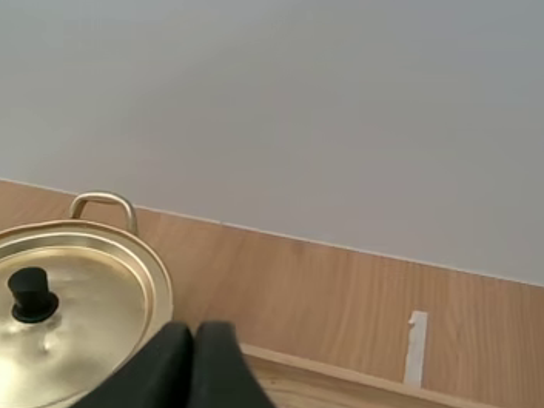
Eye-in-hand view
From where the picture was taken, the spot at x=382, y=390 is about 15.3 in away.
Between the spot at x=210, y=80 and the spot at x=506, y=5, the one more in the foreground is the spot at x=506, y=5.
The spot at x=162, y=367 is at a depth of 3.7 in.
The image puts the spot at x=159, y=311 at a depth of 14.6 in.
